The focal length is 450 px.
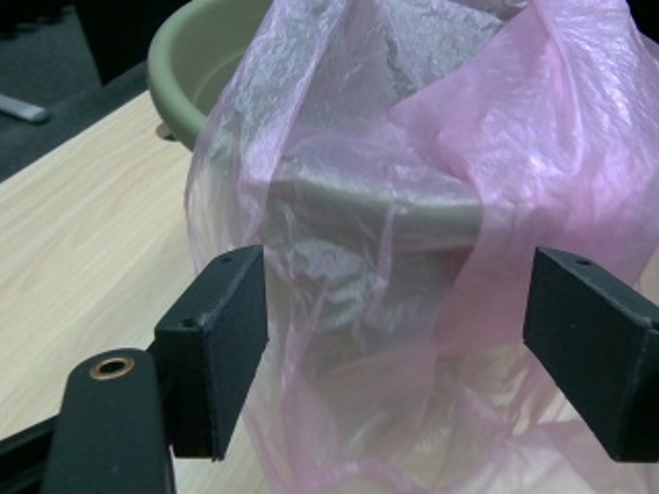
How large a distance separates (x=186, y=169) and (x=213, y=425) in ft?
1.349

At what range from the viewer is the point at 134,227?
39.2 centimetres

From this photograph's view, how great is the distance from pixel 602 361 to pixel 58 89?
227.3cm

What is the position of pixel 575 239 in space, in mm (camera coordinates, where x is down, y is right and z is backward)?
(-2, 70, -122)

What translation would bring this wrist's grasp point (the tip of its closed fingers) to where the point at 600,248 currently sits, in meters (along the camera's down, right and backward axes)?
(-0.007, 0.063, -0.013)

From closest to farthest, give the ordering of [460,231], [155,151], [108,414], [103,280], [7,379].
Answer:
[108,414]
[460,231]
[7,379]
[103,280]
[155,151]

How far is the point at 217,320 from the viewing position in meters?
0.072

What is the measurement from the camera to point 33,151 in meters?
1.618

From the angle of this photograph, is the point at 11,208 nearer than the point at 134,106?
Yes

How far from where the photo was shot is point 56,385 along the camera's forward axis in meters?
0.292

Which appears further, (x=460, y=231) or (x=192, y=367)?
(x=460, y=231)

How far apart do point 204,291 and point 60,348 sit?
28.6 cm

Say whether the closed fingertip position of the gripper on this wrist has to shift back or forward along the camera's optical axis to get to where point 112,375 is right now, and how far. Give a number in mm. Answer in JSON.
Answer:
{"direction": "back", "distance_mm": 49}

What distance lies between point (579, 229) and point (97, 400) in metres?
0.119

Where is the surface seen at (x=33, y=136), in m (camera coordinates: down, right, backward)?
(-0.399, -1.066, -1.681)

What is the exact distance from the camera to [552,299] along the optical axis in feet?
0.295

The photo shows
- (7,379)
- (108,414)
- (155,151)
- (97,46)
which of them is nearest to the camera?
(108,414)

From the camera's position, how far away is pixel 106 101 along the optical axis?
1.861 metres

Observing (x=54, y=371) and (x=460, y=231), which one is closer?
(x=460, y=231)

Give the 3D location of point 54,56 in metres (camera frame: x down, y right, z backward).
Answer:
(-0.867, -1.246, -2.105)

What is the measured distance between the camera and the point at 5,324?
323mm

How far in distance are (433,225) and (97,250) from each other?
1.100ft

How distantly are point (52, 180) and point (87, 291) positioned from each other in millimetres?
152

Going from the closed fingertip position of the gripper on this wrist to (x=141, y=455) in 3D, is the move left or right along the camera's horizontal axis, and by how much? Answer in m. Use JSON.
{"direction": "left", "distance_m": 0.038}

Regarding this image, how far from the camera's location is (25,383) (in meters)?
0.293

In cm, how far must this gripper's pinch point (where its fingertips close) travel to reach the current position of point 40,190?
42.0

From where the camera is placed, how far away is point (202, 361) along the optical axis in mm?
69
